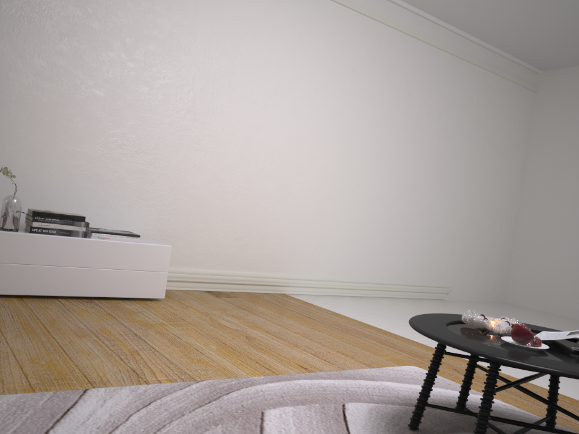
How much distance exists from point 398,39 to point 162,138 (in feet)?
9.50

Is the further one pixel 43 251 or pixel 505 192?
pixel 505 192

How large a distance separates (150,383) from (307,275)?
3283 mm

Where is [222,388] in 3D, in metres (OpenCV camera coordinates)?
(-0.29, 0.73, 2.38)

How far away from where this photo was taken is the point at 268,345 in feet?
10.8

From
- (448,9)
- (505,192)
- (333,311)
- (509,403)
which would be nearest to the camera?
(509,403)

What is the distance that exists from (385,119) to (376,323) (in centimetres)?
242

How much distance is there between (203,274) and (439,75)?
359 cm

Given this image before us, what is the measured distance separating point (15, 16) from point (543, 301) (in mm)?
6515

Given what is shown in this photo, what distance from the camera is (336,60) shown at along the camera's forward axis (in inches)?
217

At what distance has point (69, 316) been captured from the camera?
3.35m

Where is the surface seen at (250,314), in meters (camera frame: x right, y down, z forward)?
(-0.29, 0.73, 4.14)

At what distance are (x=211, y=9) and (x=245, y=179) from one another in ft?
4.86

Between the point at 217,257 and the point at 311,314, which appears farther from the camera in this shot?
the point at 217,257

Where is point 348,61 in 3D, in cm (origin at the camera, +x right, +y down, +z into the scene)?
(60, -158, 560)

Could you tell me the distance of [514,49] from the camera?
676cm

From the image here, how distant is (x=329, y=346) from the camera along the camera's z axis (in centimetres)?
344

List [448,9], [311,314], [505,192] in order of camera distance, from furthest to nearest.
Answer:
[505,192]
[448,9]
[311,314]

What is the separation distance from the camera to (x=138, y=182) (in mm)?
4528

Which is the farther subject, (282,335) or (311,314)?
(311,314)

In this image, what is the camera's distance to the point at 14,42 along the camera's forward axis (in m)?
3.97

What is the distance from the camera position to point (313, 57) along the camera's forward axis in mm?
5358

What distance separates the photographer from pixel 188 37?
183 inches
